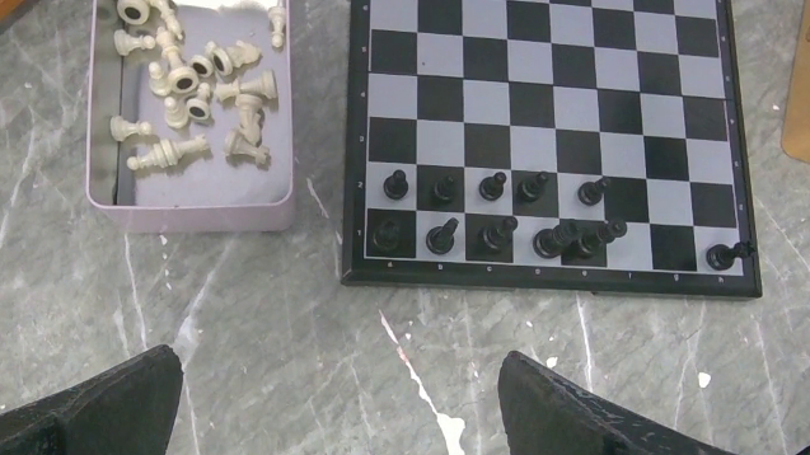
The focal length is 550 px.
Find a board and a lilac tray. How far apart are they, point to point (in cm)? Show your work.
Board: at (547, 284), depth: about 35.1 cm
Lilac tray: at (191, 216), depth: about 32.3 cm
Offset in the image plane: about 22.3 cm
Depth offset = 35.1 - 32.3 = 2.8 cm
Distance = sqrt(offset in the image plane^2 + depth offset^2) = sqrt(22.3^2 + 2.8^2) = 22.5 cm
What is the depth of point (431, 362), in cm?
35.2
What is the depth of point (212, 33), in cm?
37.6
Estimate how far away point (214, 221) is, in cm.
33.5
